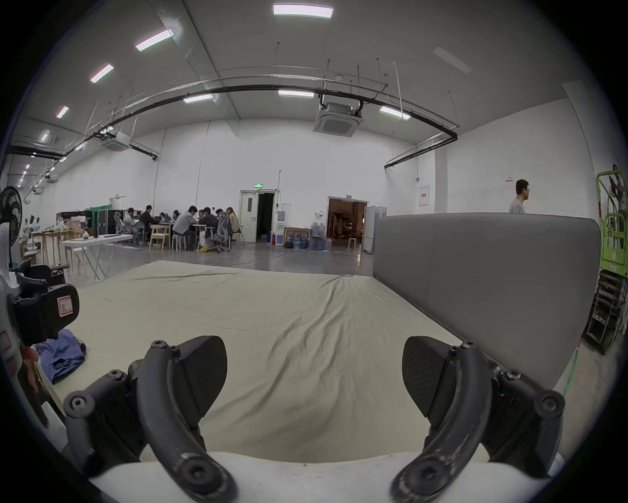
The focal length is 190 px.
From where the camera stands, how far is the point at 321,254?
19.327 ft

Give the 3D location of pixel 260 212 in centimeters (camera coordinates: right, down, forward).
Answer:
(-219.0, -162.5, 731.2)

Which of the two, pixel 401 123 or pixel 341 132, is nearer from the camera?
pixel 341 132

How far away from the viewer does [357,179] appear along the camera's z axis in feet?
23.860

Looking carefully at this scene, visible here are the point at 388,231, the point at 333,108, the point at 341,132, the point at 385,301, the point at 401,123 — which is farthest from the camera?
the point at 401,123

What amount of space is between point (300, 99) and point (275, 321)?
710.4 centimetres

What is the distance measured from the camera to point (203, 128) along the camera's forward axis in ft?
19.729

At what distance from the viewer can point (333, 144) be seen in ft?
22.679

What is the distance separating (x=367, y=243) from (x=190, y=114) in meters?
9.179

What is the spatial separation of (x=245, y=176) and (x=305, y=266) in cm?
485.5

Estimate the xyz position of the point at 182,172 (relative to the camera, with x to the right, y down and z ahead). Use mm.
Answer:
(-5637, -3370, 6173)

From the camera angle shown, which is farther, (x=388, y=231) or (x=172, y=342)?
(x=388, y=231)

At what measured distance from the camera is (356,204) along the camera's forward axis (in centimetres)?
786.1

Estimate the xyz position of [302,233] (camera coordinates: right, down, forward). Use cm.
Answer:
(-43.0, -68.4, 688.8)

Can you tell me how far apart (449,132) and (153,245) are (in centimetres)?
894.5

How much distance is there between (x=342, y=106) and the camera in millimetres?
3244

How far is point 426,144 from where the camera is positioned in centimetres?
642.4

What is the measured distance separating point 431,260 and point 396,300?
333 mm

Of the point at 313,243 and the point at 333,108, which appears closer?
the point at 333,108

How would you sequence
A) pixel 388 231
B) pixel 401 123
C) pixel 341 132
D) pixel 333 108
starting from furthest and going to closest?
pixel 401 123
pixel 341 132
pixel 333 108
pixel 388 231

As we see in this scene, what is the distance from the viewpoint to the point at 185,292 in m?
0.818

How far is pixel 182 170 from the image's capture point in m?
6.161

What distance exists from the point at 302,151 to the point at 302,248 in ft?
12.934
